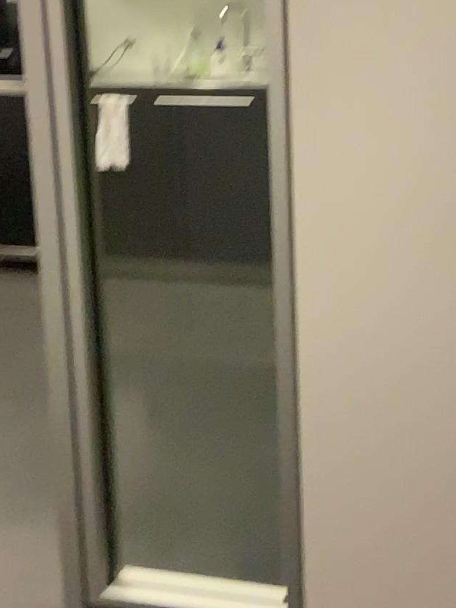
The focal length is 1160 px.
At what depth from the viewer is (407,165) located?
198cm

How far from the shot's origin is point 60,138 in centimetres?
218

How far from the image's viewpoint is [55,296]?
232 centimetres

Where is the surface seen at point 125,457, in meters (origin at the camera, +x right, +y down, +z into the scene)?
(-0.29, 0.43, 3.35)

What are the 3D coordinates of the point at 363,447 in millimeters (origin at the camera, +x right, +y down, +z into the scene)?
(253, 266, 2160)

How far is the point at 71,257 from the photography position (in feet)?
7.48

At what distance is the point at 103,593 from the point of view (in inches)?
98.0

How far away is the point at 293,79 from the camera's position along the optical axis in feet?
6.57

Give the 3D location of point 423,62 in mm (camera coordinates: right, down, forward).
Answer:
(331, -409, 1921)

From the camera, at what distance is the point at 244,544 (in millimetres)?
2863

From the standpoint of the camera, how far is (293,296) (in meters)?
2.12

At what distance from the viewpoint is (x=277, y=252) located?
2125 mm
